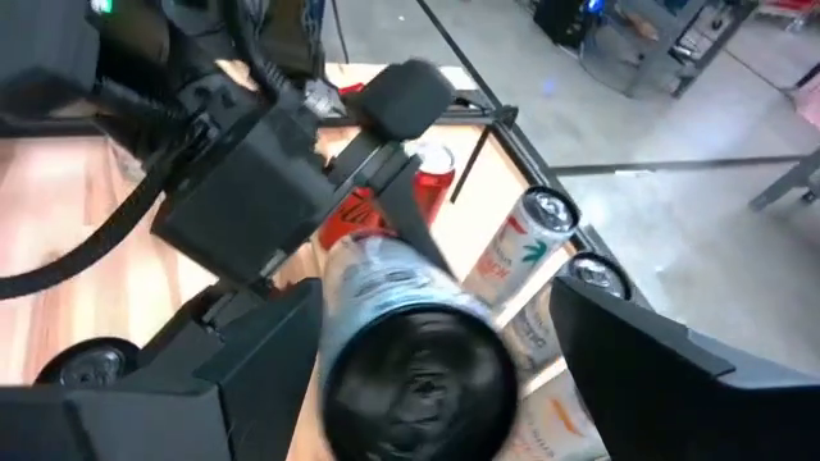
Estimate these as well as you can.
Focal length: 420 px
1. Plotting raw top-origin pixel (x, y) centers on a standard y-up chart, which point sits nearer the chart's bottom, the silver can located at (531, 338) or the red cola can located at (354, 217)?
the red cola can
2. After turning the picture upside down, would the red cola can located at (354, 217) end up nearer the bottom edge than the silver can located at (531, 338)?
yes
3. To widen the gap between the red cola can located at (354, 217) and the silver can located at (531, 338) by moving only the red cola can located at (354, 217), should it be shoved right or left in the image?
left
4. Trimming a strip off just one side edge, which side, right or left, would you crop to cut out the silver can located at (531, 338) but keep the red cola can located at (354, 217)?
right
